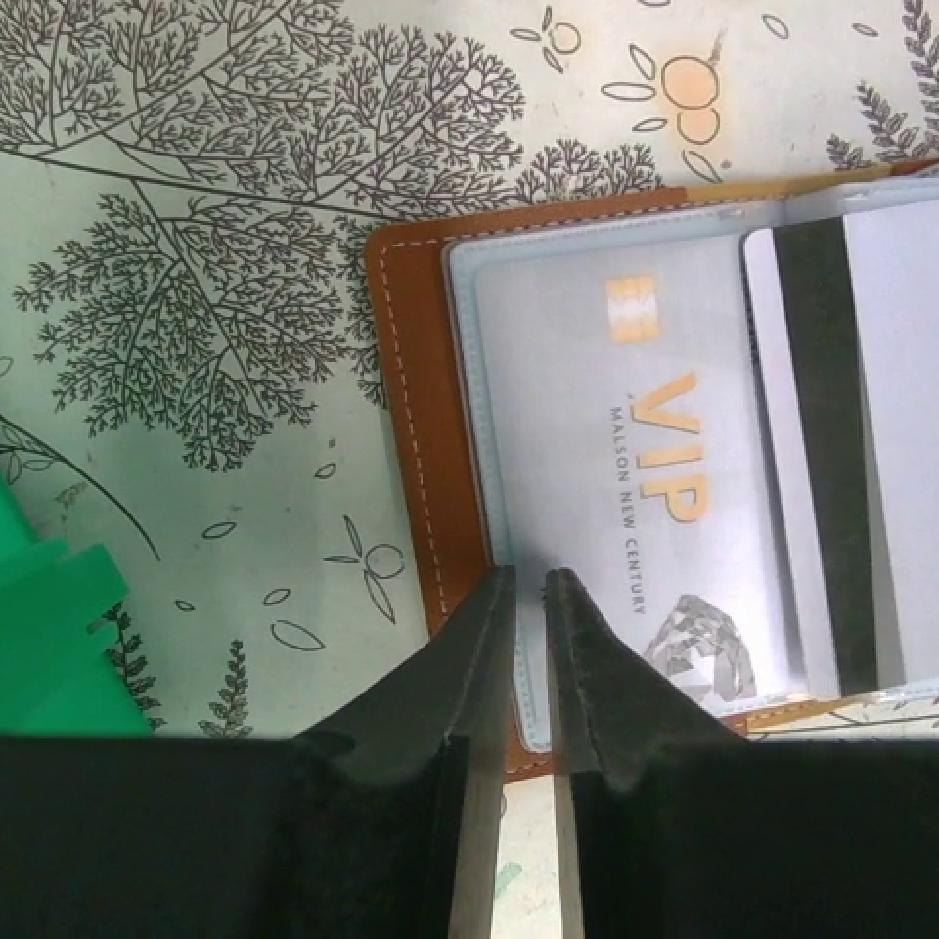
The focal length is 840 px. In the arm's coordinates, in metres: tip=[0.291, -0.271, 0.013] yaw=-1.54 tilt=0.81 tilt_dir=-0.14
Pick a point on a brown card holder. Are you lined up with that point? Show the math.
Brown card holder: at (403, 245)
Spot straight below the gripper: (529, 581)
Error right in the picture ≈ -0.021 m
Error up in the picture ≈ 0.060 m
Picture right, in the arm's axes = (cos(yaw), sin(yaw)) = (cos(-1.54), sin(-1.54)) = (0.031, -1.000)
Picture up, in the arm's axes = (-sin(yaw), cos(yaw)) = (1.000, 0.031)
Move = error right × picture right + error up × picture up = -0.021 × (0.031, -1.000) + 0.060 × (1.000, 0.031) = (0.059, 0.023) m
New position = tip + move = (0.291, -0.271) + (0.059, 0.023) = (0.350, -0.248) m
Length of the move = √(0.059² + 0.023²) = 0.063 m
Lined up (within 0.02 m)? 0.063 ≥ 0.02, so no
